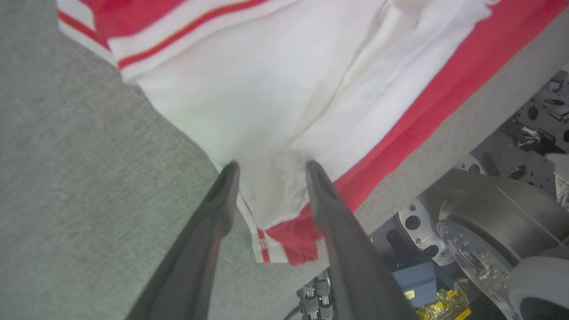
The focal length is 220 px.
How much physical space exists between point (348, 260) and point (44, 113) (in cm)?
14.5

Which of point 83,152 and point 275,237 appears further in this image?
point 275,237

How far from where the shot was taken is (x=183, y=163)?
0.11 m

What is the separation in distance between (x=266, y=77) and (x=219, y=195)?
2.33 inches

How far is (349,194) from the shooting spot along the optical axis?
0.14 meters

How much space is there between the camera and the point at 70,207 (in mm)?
106

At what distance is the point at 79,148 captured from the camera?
101 mm

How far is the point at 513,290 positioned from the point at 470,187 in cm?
18.3

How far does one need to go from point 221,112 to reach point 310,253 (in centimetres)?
10.2

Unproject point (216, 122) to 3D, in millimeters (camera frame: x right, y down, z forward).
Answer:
(-34, -16, 110)

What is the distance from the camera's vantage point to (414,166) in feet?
0.48

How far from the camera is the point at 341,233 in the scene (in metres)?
0.07

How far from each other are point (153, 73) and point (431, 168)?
0.577 ft

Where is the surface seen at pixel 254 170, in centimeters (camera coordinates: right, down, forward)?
(-1.6, 0.9, 11.7)

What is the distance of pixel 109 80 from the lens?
3.85 inches

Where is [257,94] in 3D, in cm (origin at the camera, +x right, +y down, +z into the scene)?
(-1.3, -2.9, 10.8)

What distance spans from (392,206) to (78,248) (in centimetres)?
19.2

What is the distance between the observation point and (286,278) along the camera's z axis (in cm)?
14.8

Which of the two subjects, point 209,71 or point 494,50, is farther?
point 494,50

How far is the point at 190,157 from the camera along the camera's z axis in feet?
0.36
